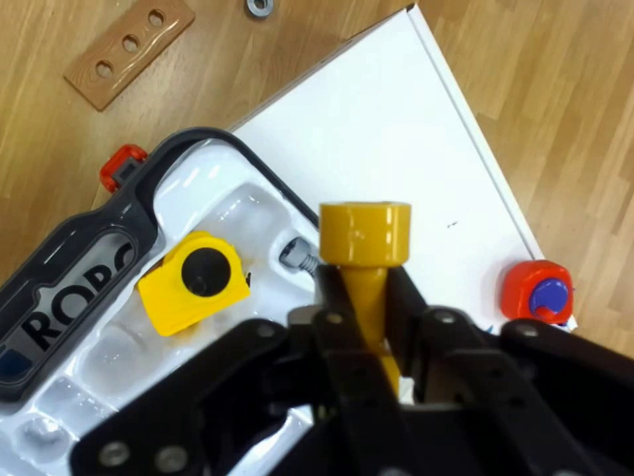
- Range to the point at [390, 41] in centimeters? A rough figure will do.
= 37
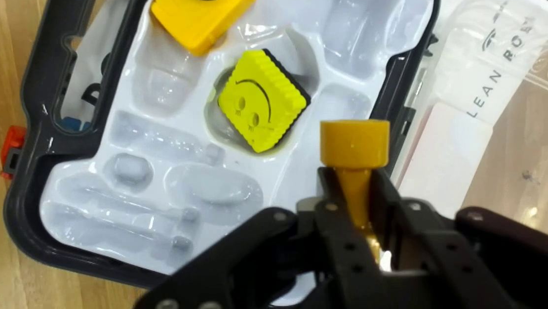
- Range to the point at [170, 214] in centimeters? A rough figure will do.
= 25
